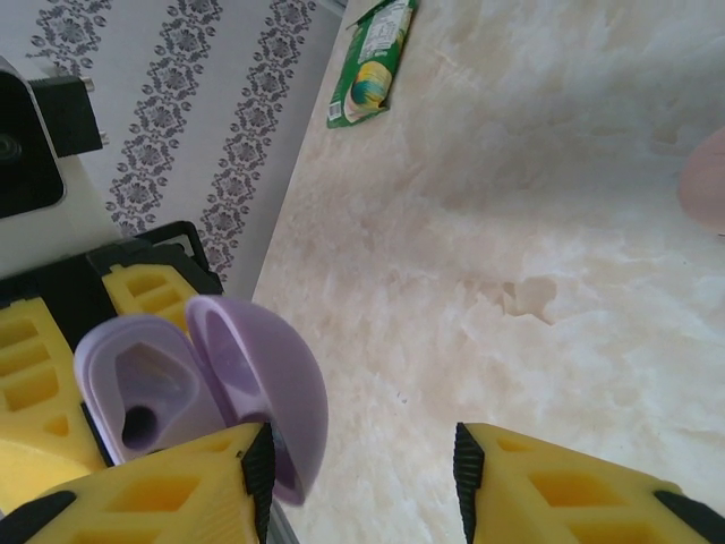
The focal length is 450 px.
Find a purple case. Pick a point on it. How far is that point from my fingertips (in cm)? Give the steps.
Where the fingertips would meet: pixel (365, 445), depth ~ 9.3 cm
Purple case: pixel (160, 390), depth ~ 9.0 cm
Forward = object depth - fingertip depth = 9.0 - 9.3 = -0.3 cm
Right of the fingertips ~ -4.2 cm
Down from the fingertips ~ -1.2 cm
Straight-line distance = sqrt(forward**2 + right**2 + down**2) = sqrt((-0.3)**2 + (-4.2)**2 + (-1.2)**2) = 4.4 cm
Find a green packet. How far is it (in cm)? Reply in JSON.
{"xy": [358, 101], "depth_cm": 50.7}
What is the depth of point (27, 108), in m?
0.12
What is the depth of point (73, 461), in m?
0.09
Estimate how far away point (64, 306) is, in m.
0.14
